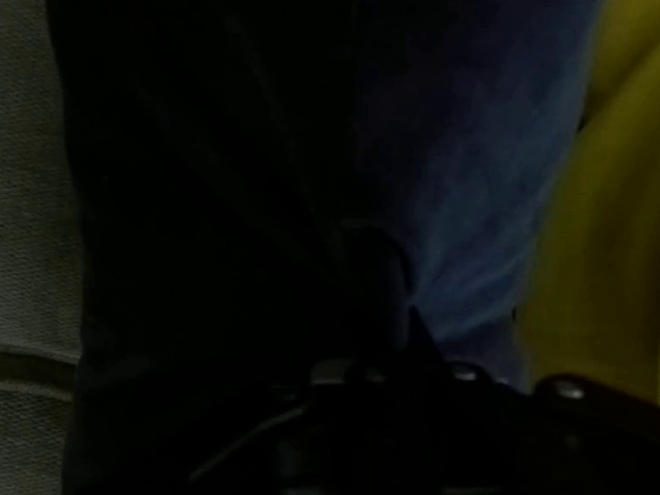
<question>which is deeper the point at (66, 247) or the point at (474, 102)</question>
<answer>point at (66, 247)</answer>
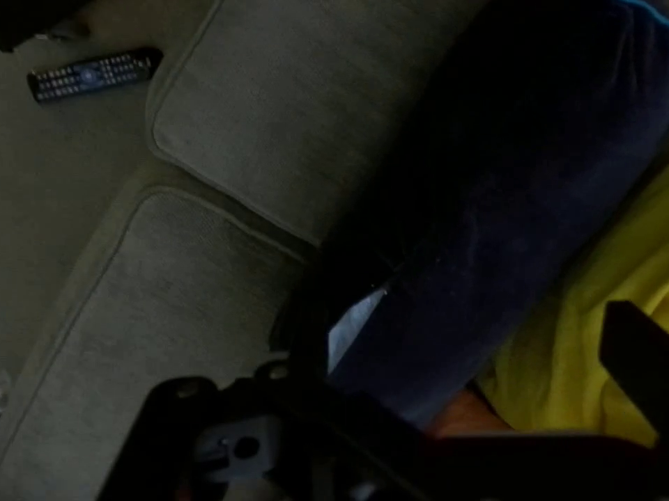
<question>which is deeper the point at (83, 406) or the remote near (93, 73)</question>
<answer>remote near (93, 73)</answer>
